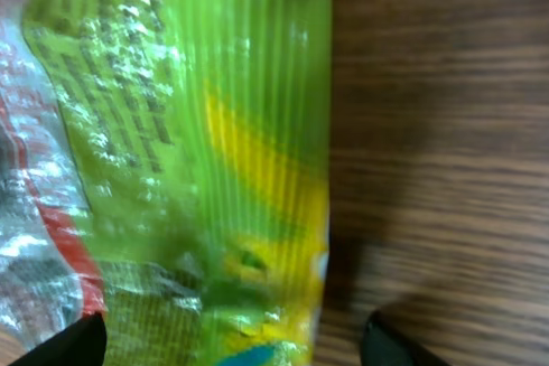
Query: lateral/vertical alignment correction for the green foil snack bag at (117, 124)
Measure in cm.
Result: left by 3, up by 5
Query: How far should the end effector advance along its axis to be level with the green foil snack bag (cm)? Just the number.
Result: 2
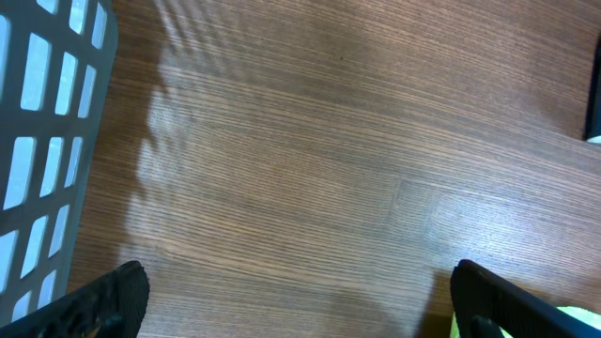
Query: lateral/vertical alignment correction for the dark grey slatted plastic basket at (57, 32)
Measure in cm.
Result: left by 11, up by 7
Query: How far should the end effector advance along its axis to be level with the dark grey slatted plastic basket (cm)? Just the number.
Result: 7
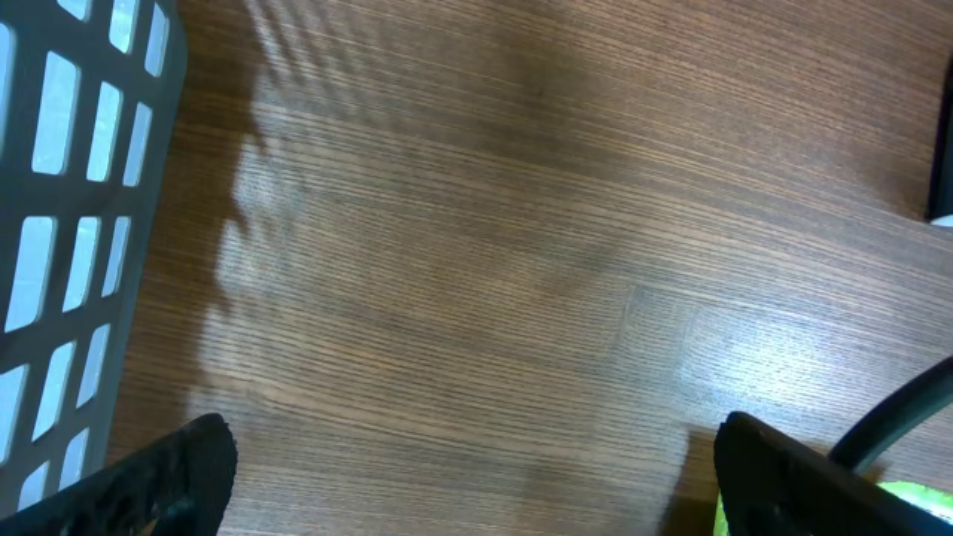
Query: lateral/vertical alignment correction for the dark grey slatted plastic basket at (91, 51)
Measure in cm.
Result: left by 11, up by 7
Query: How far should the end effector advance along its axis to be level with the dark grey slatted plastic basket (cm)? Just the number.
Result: 7
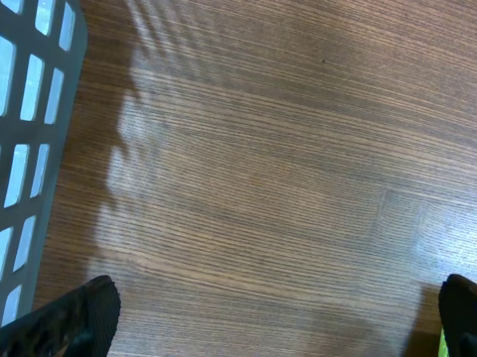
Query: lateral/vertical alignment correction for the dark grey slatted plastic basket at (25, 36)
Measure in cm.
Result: left by 11, up by 7
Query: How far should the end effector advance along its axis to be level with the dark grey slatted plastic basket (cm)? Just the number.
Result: 8
